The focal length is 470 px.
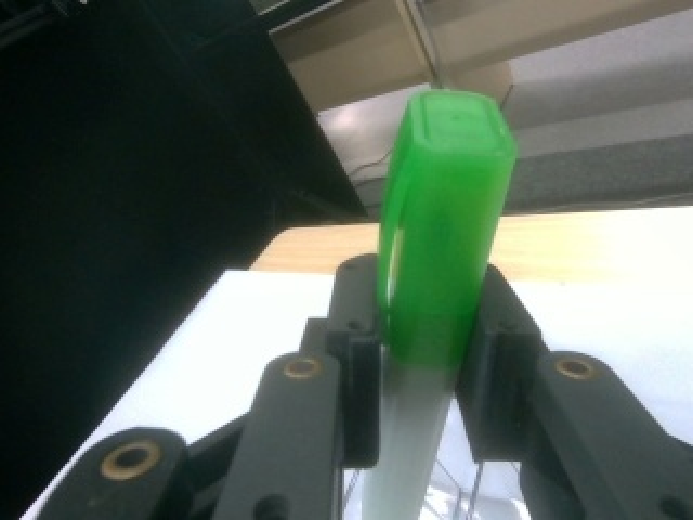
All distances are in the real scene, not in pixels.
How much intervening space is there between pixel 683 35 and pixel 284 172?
1635 millimetres

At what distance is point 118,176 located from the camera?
122.1cm

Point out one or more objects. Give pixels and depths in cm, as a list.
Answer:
- green cap [445,237]: 7.4 cm

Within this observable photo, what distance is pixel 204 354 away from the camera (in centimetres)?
46.5

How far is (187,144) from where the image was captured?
1.351 meters

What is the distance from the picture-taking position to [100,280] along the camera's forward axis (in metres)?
1.184

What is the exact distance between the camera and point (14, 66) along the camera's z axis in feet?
3.545

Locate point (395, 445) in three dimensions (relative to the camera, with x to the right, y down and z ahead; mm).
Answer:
(10, 39, 99)

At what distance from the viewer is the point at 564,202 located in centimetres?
140.1

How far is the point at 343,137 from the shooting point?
2.642 m

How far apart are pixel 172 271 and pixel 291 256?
84.9 centimetres

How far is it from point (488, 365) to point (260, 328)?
393 millimetres

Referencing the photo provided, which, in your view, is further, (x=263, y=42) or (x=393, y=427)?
(x=263, y=42)

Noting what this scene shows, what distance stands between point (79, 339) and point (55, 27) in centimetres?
73.9

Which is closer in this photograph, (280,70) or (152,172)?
(152,172)

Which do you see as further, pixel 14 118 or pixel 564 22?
pixel 564 22

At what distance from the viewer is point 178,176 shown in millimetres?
1330

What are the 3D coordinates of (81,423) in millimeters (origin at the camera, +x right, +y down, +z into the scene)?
(-632, 391, 1147)
